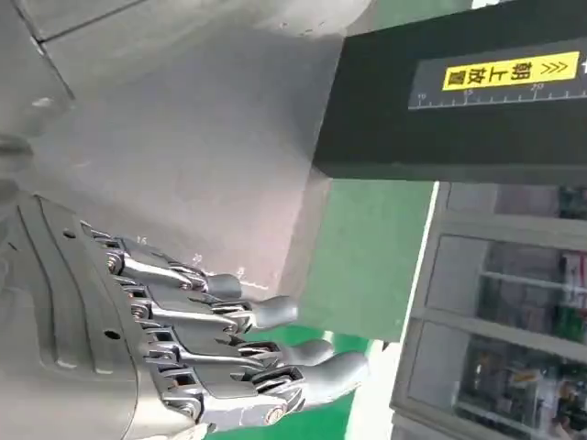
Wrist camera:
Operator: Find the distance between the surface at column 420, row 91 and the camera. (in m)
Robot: 0.371
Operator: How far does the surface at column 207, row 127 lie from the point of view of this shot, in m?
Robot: 0.308
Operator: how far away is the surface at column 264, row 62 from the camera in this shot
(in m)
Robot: 0.352
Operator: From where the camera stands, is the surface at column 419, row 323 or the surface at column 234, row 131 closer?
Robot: surface at column 234, row 131
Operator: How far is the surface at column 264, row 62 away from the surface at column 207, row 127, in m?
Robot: 0.091
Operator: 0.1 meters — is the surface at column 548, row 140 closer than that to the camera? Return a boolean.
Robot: false
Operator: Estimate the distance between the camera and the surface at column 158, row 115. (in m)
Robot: 0.271
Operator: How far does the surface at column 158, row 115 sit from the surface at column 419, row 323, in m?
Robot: 2.646
